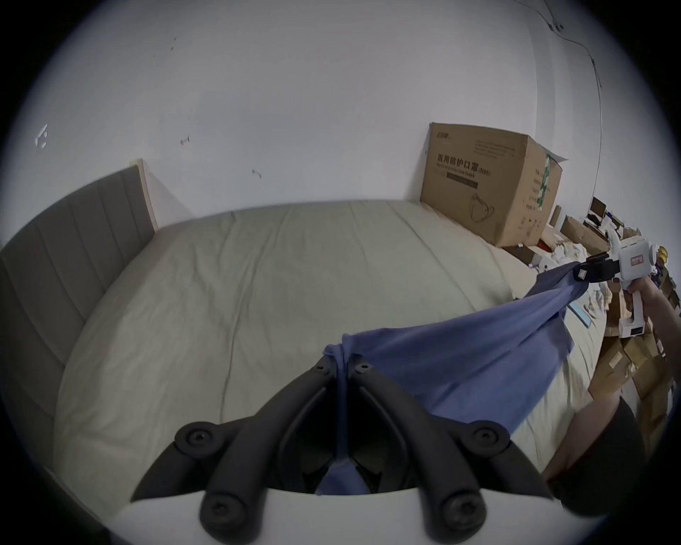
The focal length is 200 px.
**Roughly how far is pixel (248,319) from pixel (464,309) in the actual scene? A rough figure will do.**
18 in.

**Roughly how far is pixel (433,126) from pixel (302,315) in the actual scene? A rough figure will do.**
47 in.

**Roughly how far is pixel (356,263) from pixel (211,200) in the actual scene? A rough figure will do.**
32 in.

